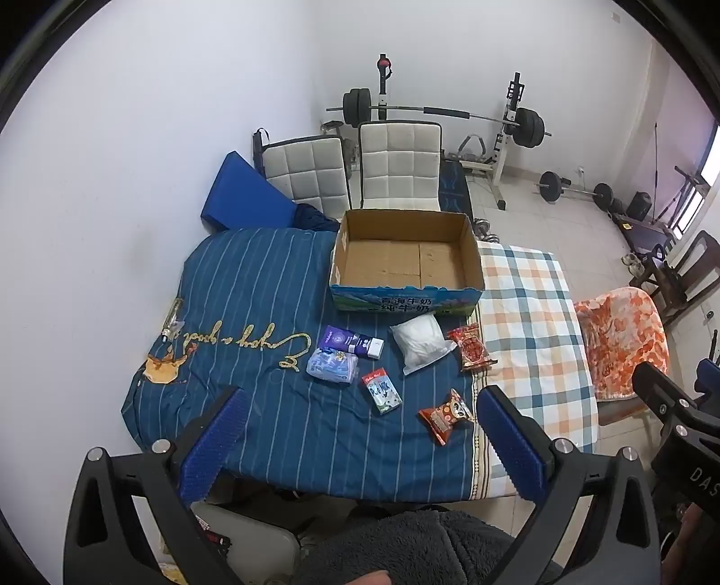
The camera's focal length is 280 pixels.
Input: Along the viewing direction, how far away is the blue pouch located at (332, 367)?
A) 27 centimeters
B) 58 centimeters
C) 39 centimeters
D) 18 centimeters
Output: B) 58 centimeters
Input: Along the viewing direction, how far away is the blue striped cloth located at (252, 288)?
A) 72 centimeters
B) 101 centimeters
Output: A) 72 centimeters
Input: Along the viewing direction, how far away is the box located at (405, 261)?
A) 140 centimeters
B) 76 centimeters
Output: B) 76 centimeters
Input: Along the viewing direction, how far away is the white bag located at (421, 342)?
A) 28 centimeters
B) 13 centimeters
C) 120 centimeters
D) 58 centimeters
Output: D) 58 centimeters
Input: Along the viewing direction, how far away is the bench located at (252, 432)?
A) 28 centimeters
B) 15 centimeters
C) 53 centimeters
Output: C) 53 centimeters
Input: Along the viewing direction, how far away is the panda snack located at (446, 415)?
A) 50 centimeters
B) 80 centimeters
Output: A) 50 centimeters
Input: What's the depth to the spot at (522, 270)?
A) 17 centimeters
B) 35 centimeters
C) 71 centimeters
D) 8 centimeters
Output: C) 71 centimeters
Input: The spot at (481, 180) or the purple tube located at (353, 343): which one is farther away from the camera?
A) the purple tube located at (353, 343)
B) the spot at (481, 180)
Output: B) the spot at (481, 180)
